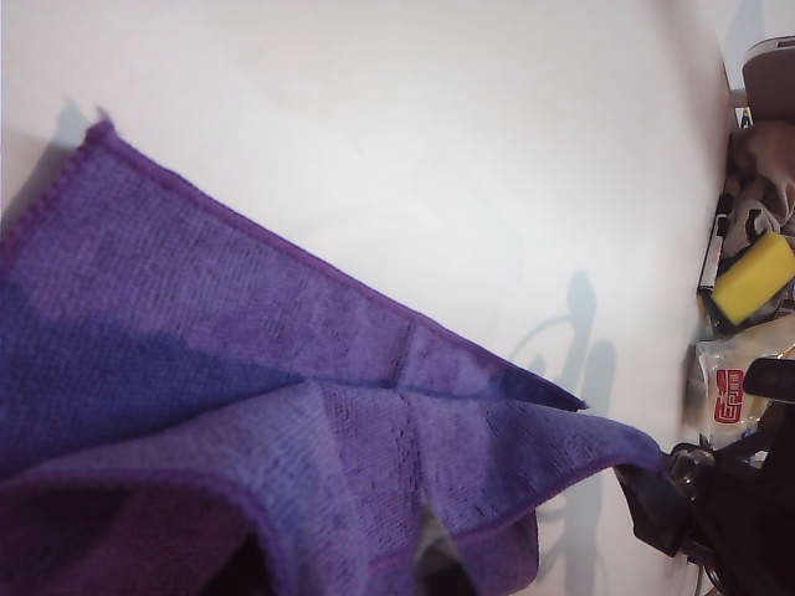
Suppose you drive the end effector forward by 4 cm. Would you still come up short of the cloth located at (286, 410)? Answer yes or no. yes
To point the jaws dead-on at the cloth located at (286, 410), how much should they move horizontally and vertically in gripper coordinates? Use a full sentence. Shift 2.7 cm to the left and 2.9 cm down.
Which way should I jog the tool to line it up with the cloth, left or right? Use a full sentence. The cloth is positioned to the gripper's left.
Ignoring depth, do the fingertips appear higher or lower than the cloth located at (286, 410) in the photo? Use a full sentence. The fingertips are lower in the photo.
